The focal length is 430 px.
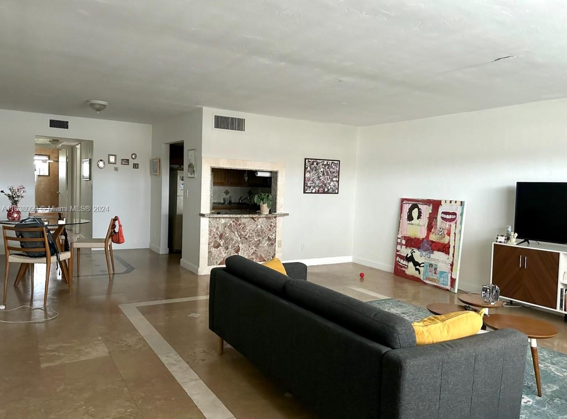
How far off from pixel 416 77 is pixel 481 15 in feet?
5.29

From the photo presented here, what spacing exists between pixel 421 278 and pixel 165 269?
158 inches

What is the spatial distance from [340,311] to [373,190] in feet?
18.8

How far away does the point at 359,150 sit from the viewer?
8148 mm

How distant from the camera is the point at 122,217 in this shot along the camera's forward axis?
341 inches

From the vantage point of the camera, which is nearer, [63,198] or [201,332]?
[201,332]

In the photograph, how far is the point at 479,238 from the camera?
6.07 metres

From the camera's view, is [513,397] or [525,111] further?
[525,111]

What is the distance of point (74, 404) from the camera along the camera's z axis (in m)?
2.71

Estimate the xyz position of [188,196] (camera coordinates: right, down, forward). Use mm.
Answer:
(-1567, -210, 7121)

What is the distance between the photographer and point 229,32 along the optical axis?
330cm

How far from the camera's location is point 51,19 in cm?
315

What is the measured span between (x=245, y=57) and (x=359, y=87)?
1.58 m

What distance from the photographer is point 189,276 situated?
6.47 m

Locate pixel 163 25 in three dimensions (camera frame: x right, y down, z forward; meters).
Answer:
(-0.89, -1.36, 3.20)

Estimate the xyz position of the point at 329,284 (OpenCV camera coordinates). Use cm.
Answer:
(67, 109, 628)

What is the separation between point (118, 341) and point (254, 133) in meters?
4.14

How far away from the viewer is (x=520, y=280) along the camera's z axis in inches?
204

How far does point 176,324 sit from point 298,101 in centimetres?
329

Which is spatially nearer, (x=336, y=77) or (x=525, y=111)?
(x=336, y=77)

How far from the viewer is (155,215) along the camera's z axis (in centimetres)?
860

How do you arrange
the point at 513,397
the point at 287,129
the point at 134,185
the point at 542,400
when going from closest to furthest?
1. the point at 513,397
2. the point at 542,400
3. the point at 287,129
4. the point at 134,185

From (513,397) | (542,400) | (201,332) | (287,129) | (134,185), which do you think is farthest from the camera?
(134,185)
